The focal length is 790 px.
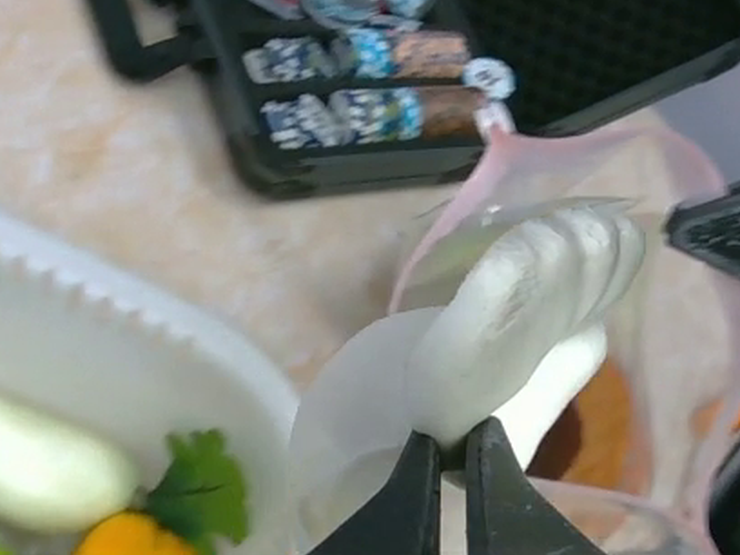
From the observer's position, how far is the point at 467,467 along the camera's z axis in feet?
0.37

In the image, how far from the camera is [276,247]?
1.798ft

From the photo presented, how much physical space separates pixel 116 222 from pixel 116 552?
21.9 cm

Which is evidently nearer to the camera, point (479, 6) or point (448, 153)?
point (448, 153)

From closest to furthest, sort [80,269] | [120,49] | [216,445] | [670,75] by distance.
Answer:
1. [80,269]
2. [216,445]
3. [120,49]
4. [670,75]

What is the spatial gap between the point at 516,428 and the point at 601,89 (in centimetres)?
52.7

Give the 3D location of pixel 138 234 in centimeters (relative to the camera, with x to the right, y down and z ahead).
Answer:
(-14.3, -2.6, 51.4)

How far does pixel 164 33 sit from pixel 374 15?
151mm

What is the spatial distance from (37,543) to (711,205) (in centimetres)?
35.1

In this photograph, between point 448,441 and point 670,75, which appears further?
point 670,75

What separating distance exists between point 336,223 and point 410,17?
0.18m

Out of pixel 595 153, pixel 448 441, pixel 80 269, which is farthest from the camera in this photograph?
pixel 80 269

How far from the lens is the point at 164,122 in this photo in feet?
1.84

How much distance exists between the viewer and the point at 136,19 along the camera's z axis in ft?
1.89

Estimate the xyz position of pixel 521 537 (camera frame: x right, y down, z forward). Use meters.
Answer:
(0.017, 0.029, 0.085)

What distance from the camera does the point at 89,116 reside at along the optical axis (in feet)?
1.77

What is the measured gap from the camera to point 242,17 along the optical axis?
574mm

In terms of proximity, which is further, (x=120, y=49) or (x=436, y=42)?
(x=436, y=42)

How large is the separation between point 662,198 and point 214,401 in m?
0.21

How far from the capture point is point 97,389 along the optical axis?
0.38 m

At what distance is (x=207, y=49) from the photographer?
0.54m

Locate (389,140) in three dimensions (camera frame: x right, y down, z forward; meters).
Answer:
(0.015, -0.095, 0.562)

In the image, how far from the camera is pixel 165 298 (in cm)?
33.8
